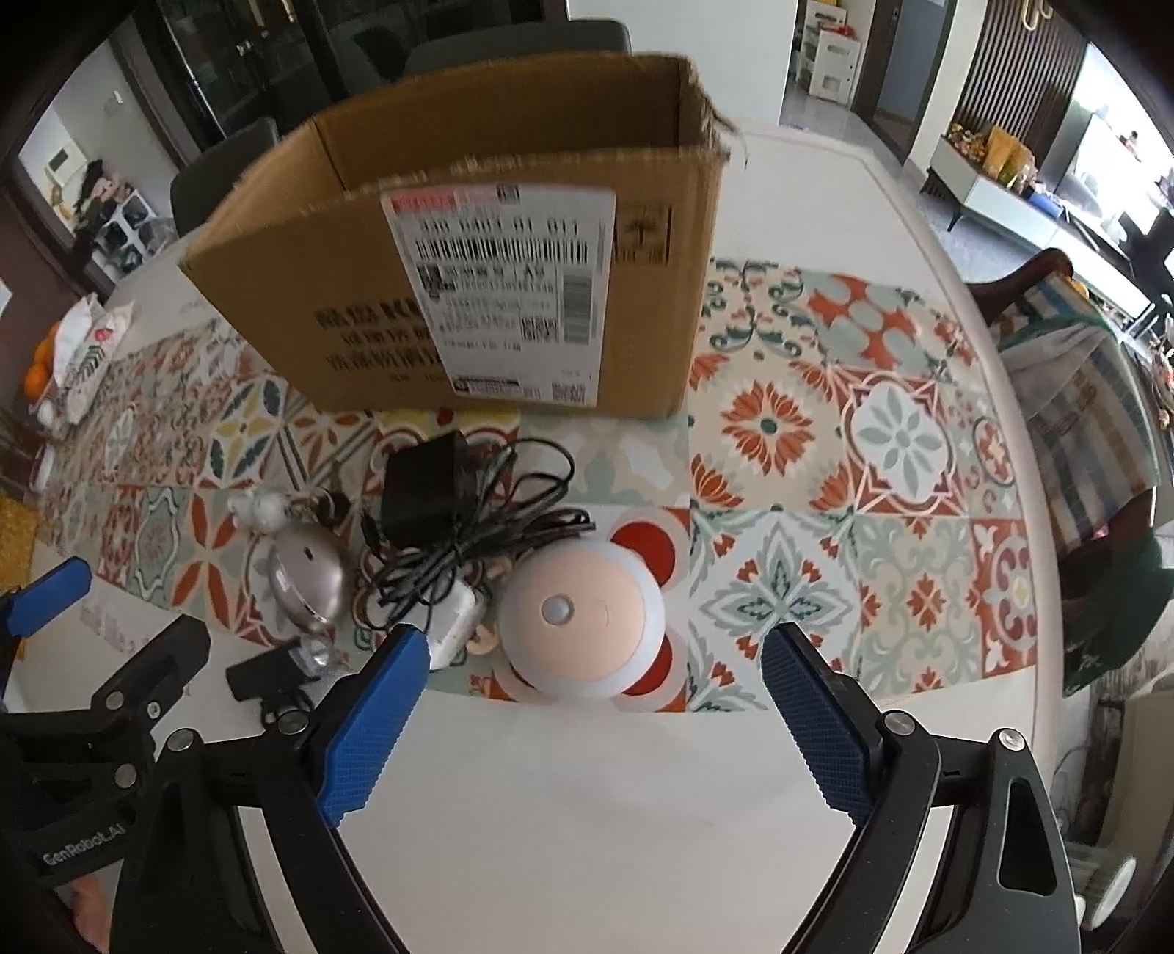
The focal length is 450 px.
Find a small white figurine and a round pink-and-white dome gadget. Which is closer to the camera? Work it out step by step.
Small white figurine: at (257, 509), depth ≈ 21.1 cm
Round pink-and-white dome gadget: at (584, 623), depth ≈ 17.4 cm
Comparison: 17.4 < 21.1
Answer: round pink-and-white dome gadget
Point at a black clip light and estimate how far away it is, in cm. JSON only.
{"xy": [274, 672], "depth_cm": 17.8}
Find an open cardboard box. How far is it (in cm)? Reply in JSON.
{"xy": [484, 285], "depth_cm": 14.6}
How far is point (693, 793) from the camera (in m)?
0.176
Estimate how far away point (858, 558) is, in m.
0.207
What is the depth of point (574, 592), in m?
0.178
